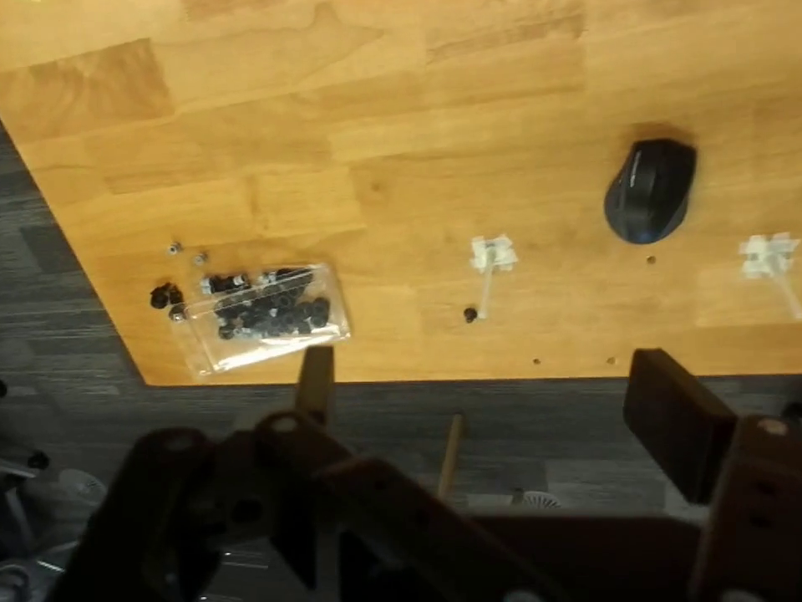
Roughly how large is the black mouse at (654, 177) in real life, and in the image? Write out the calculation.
Real span ~ 9.5 cm
Opposite edges: (633, 242), (667, 139)
Span in pixels = sqrt((667 - 633)**2 + (242 - 139)**2) = 108 px
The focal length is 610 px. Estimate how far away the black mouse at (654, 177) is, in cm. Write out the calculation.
Depth = focal length * real span / span in pixels = 610 * 9.5 / 108 = 53.7 cm
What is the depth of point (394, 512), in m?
0.09
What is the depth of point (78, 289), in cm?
196.7
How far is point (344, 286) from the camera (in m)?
0.72
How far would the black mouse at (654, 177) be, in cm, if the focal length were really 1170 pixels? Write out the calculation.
Depth = focal length * real span / span in pixels = 1170 * 9.5 / 108 = 102.9 cm
